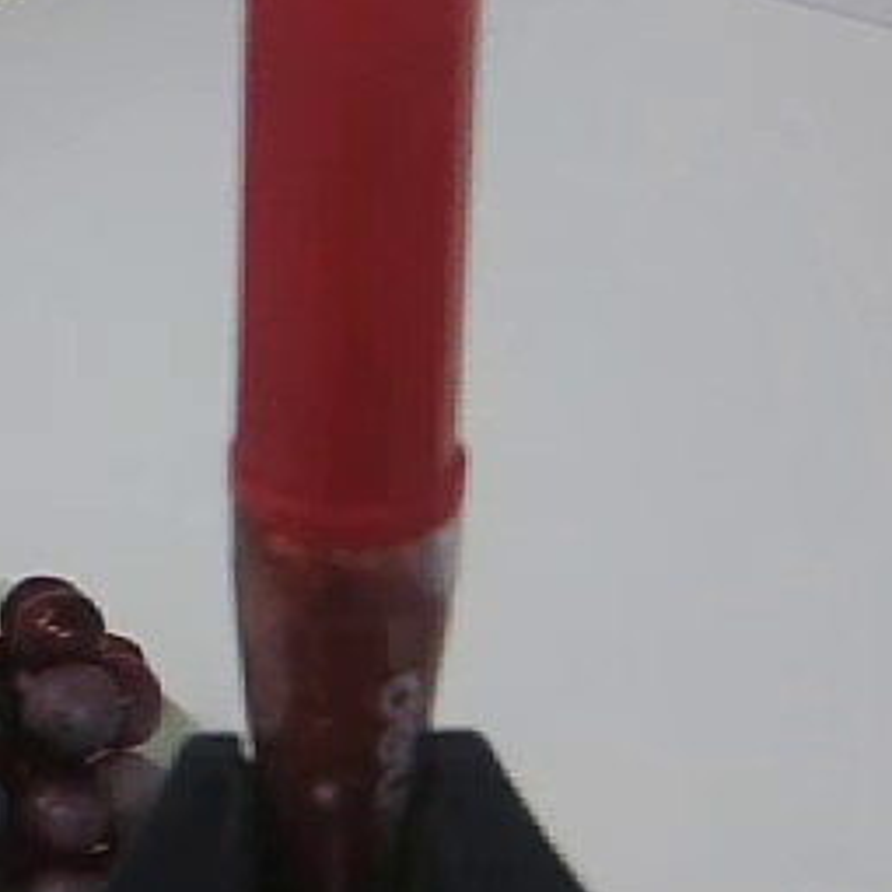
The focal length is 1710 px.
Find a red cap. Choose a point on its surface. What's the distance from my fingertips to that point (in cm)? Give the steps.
Where the fingertips would meet: pixel (322, 783), depth ≈ 12.1 cm
Red cap: pixel (358, 1), depth ≈ 8.5 cm
Forward = object depth − fingertip depth = 8.5 − 12.1 = -3.6 cm
Right of the fingertips ≈ 0.2 cm
Down from the fingertips ≈ -4.6 cm
Straight-line distance = √(forward² + right² + down²) = √((-3.6)² + 0.2² + (-4.6)²) = 5.8 cm
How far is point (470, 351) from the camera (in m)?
0.616
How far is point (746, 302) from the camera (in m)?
0.648
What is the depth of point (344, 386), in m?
0.093
